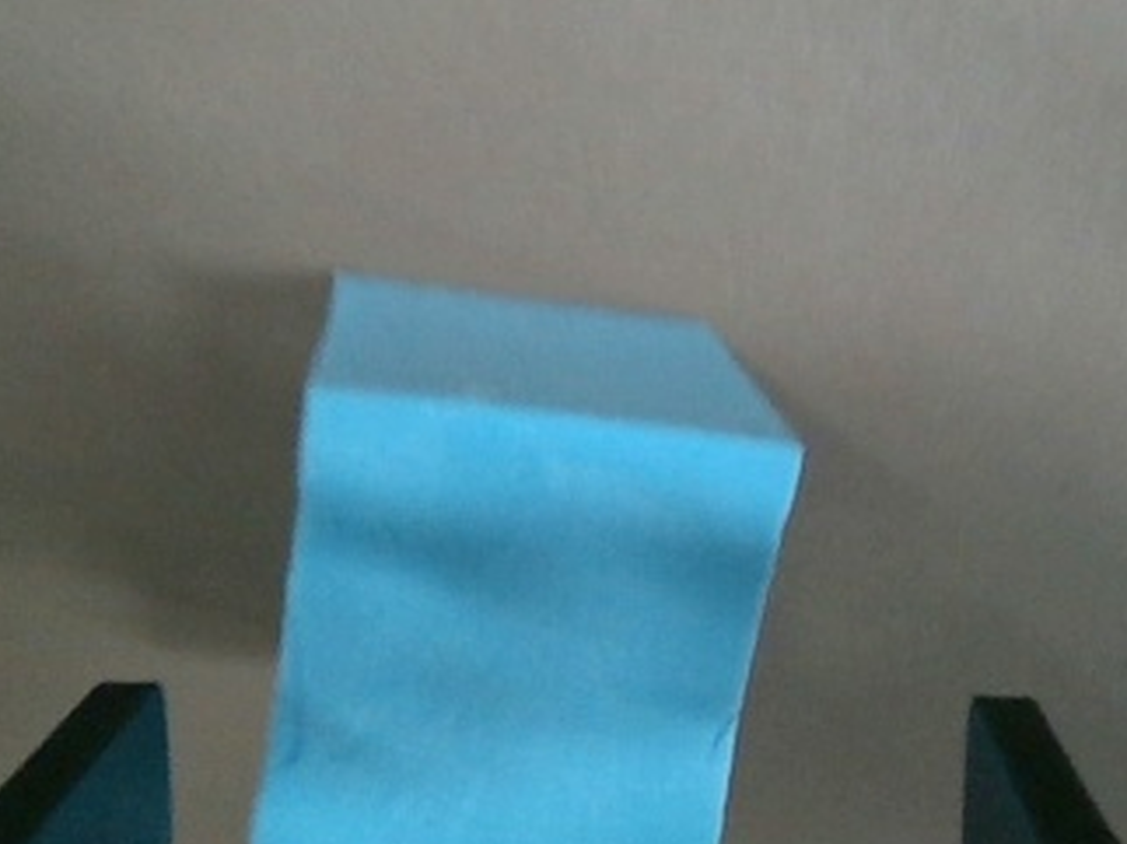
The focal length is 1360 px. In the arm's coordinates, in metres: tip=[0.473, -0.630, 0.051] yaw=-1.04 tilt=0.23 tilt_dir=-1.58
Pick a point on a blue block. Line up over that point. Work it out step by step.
Blue block: pixel (523, 583)
Where the gripper would land: (569, 776)
Error right in the picture ≈ -0.005 m
Error up in the picture ≈ 0.027 m
Picture right, in the arm's axes = (cos(yaw), sin(yaw)) = (cos(-1.04), sin(-1.04)) = (0.506, -0.862)
Picture up, in the arm's axes = (-sin(yaw), cos(yaw)) = (0.862, 0.506)
Move = error right * picture right + error up * picture up = -0.005 * (0.506, -0.862) + 0.027 * (0.862, 0.506) = (0.021, 0.018) m
Goal = tip + move = (0.473, -0.630) + (0.021, 0.018) = (0.494, -0.612) m
Length of the move = sqrt(0.021^2 + 0.018^2) = 0.028 m
Lined up to begin with (within 0.02 m)? 0.028 >= 0.02, so no
